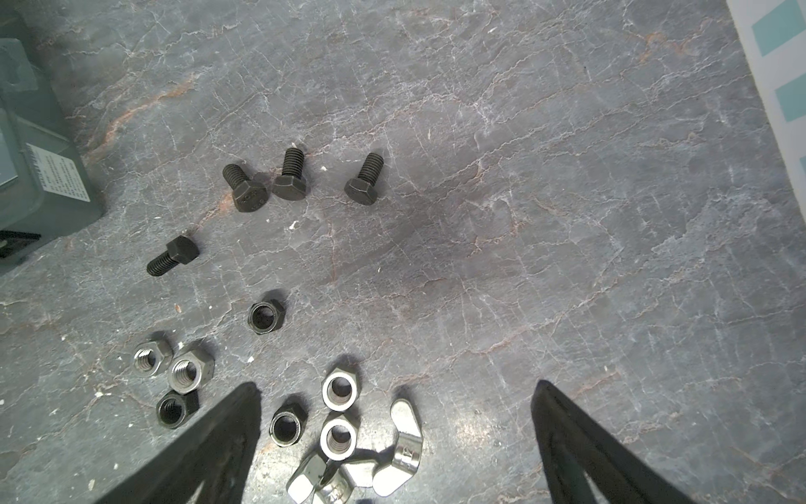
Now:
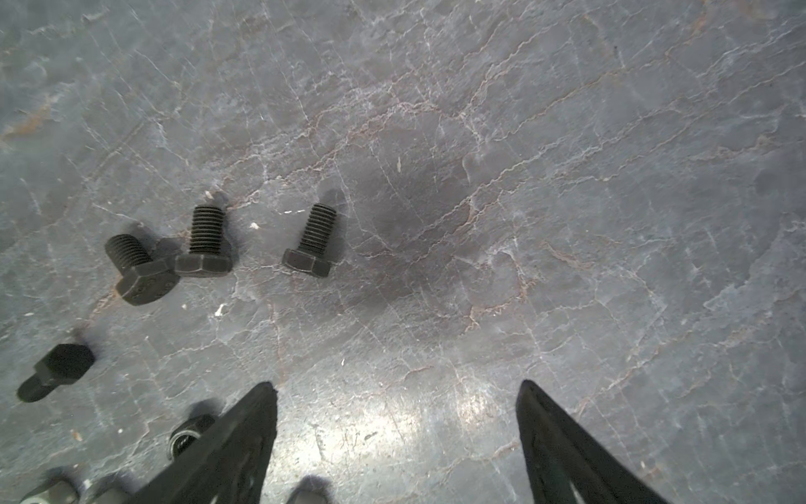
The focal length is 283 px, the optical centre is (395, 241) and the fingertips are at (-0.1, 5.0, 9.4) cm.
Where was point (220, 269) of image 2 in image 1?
[302, 190]
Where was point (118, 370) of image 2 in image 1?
[214, 262]
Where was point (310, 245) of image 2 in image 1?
[365, 178]
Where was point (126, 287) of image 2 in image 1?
[239, 193]
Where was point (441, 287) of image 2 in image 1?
[455, 221]
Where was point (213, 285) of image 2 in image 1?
[290, 207]
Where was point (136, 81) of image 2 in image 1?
[253, 68]
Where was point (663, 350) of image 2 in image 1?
[620, 281]
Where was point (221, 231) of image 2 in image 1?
[301, 169]
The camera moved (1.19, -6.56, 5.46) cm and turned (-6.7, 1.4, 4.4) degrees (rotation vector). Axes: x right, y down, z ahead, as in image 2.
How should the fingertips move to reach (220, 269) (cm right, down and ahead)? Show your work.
In image 1: (302, 190)
Lens distortion: small
Corrected for the turn = (302, 190) rotated by (6.7, -1.4, -4.4) degrees = (287, 162)
Parallax in y = 162 - 269 = -107 px
Pixels from centre = 162 - 241 = -79 px
Depth = (focal length · move down - pixels from centre · move ahead) / parallax = (283 · (-6.56) - (-79) · 5.46) / (-107) = (-1856.48 - (-431.34)) / (-107) = -1425.14 / (-107) = 13.3 cm
Right of the camera = (x - centre x) · depth / focal length = (220 - 395) · 13.3 / 283 = -8.2 cm
Down from the camera = (y - centre y) · depth / focal length = (269 - 241) · 13.3 / 283 = 1.3 cm
From the fingertips = (right, down, depth) - fingertips = (-8.2, 1.3, 13.3) - (-0.1, 5.0, 9.4) = (-8.1, -3.7, 3.9) cm
Would closing now pinch that exact spot? no
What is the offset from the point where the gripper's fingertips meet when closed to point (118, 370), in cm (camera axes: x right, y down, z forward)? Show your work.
In image 1: (214, 262)
Lens distortion: small
Corrected for the turn = (214, 262) rotated by (6.7, -1.4, -4.4) degrees = (206, 243)
Parallax in y = 243 - 370 = -127 px
Pixels from centre = 243 - 241 = 2 px
Depth = (focal length · move down - pixels from centre · move ahead) / parallax = (283 · (-6.56) - 2 · 5.46) / (-127) = (-1856.48 - 10.92) / (-127) = -1867.4 / (-127) = 14.7 cm
Right of the camera ≈ -14.4 cm
Down from the camera ≈ 6.3 cm
From the fingertips = (right, down, depth) - fingertips = (-14.4, 6.3, 14.7) - (-0.1, 5.0, 9.4) = (-14.3, 1.3, 5.3) cm
Would closing now pinch that exact spot? no
